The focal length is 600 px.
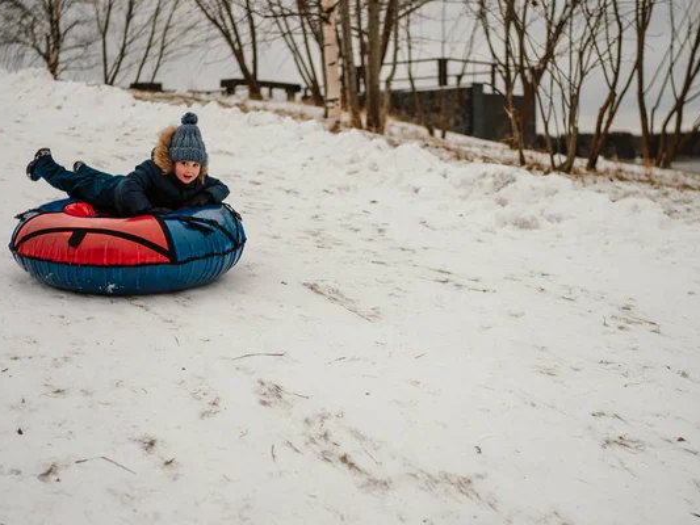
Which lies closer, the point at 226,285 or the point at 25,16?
the point at 226,285

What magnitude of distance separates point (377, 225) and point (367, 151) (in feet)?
9.42

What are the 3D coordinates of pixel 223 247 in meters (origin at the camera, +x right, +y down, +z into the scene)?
(-0.80, -0.10, 3.80)

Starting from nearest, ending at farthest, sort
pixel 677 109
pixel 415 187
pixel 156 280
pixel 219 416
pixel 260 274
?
pixel 219 416 → pixel 156 280 → pixel 260 274 → pixel 415 187 → pixel 677 109

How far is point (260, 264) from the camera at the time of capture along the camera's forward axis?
183 inches

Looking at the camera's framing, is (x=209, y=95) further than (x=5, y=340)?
Yes

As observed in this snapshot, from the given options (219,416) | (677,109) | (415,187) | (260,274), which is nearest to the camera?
(219,416)

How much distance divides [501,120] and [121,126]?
562 inches

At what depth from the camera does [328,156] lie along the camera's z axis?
8.98 meters

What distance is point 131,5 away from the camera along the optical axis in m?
20.5

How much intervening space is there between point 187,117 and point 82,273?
1.27m

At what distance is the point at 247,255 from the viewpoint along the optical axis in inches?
192

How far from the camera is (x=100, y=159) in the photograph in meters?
7.82

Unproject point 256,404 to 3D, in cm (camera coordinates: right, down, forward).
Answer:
(-40, 61, 256)

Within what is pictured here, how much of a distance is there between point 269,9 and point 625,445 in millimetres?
8714

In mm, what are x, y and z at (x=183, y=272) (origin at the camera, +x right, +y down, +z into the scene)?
(-1007, 59, 3617)

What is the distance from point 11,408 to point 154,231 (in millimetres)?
1379

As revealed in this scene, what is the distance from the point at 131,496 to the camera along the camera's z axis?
199cm

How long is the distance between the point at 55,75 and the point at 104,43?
109 inches

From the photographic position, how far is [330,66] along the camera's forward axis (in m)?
10.0

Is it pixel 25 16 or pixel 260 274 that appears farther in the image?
pixel 25 16

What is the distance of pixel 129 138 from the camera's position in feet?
31.4

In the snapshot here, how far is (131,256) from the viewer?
11.2 feet
